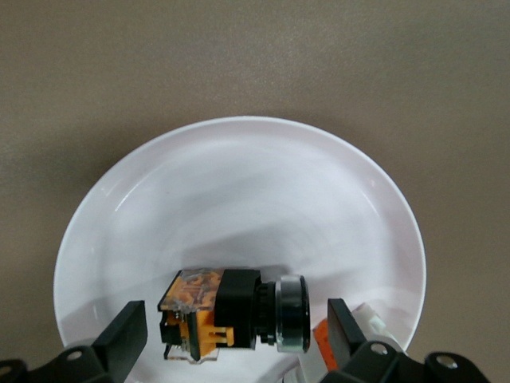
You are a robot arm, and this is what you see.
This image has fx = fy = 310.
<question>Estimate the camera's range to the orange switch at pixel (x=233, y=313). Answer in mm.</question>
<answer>approx. 139mm</answer>
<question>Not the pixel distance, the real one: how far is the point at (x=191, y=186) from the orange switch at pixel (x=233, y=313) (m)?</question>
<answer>approx. 0.063m</answer>
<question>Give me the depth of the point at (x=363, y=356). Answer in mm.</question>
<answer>approx. 100mm</answer>
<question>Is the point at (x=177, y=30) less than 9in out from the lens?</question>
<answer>yes</answer>
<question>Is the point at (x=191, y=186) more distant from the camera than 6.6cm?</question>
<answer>yes</answer>
